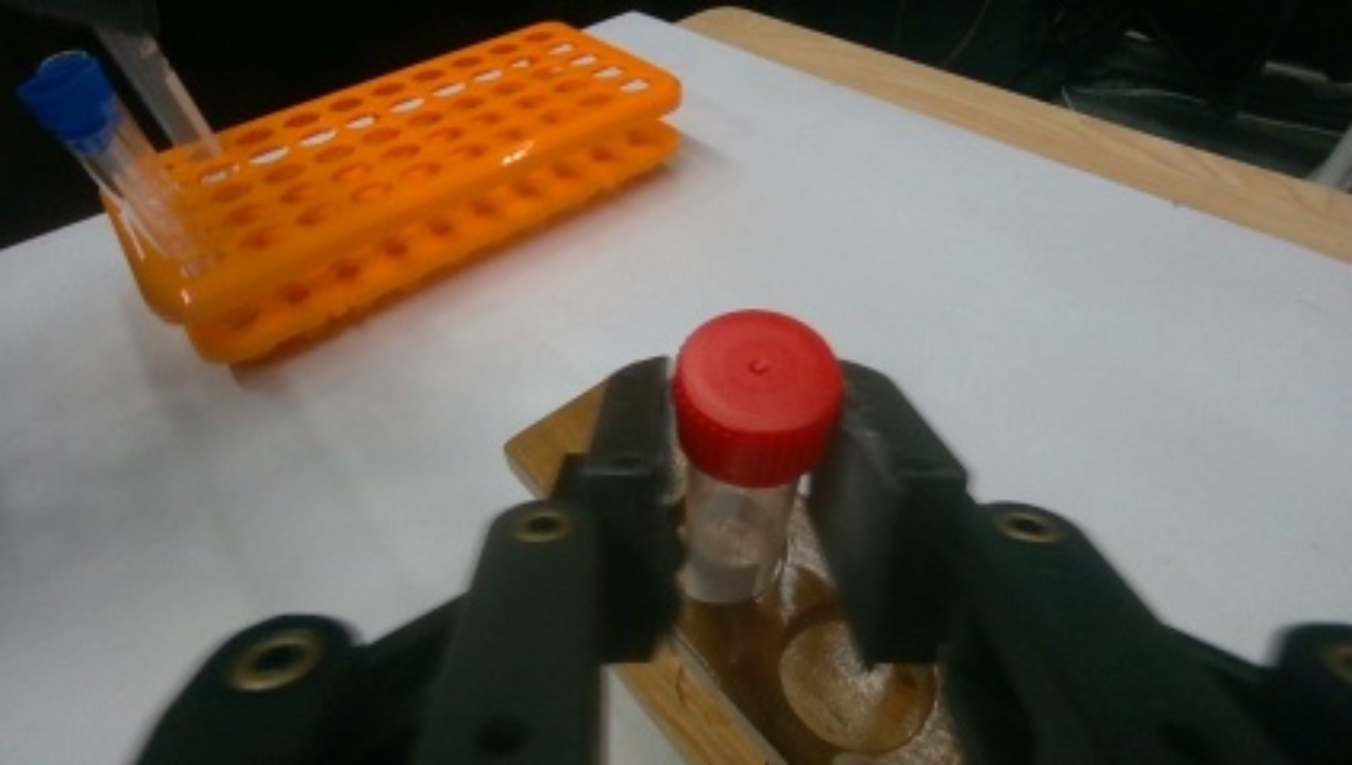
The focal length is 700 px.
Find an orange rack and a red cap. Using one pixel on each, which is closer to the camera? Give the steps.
Orange rack: pixel (365, 186), depth ~ 28.6 cm
Red cap: pixel (757, 384), depth ~ 7.4 cm
Depths: 7.4 < 28.6
Answer: red cap
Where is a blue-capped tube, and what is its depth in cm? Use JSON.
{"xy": [68, 94], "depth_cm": 20.2}
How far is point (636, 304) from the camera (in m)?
0.295
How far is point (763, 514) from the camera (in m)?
0.082
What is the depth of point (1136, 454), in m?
0.225
